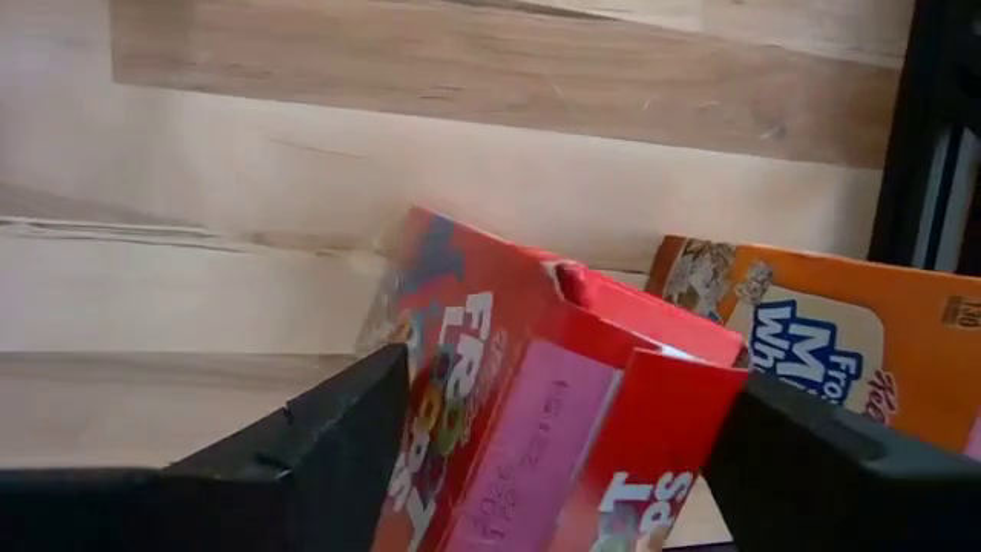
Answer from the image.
to point at the orange box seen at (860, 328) how must the gripper move in left right and up down
7.3 cm to the right; 0.4 cm up.
remaining end effector advance to the orange box?
Around 0.8 cm.
